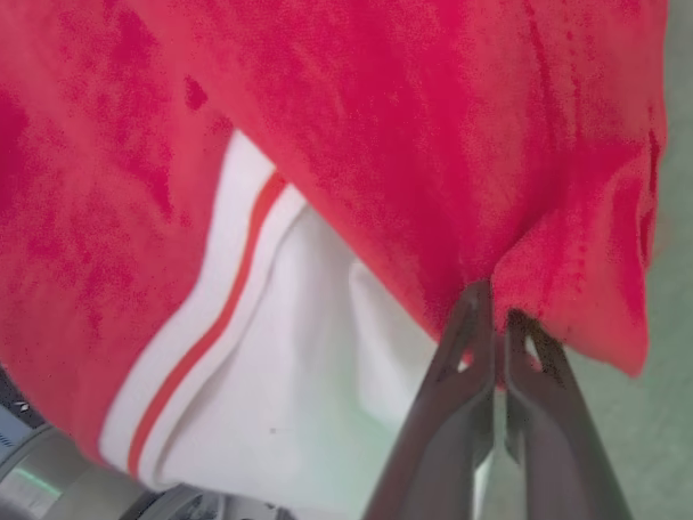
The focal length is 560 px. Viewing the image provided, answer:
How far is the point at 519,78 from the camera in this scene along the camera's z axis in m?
0.104

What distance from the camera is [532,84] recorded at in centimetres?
10.5

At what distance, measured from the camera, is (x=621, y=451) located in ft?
0.459

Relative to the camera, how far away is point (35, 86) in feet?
0.582

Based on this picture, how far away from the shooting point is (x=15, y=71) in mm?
180

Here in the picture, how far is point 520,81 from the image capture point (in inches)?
4.11

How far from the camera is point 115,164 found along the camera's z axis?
0.549 feet
